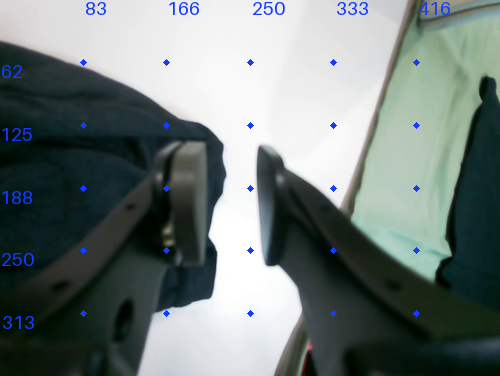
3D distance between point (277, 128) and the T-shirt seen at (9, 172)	18.3 cm
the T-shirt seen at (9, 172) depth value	12.9 cm
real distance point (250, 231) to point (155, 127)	11.4 cm
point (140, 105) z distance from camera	16.7 cm
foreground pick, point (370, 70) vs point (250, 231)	point (250, 231)
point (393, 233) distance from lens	38.5 cm
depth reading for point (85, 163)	15.0 cm
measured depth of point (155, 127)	17.0 cm
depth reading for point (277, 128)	24.1 cm
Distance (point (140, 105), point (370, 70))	25.4 cm
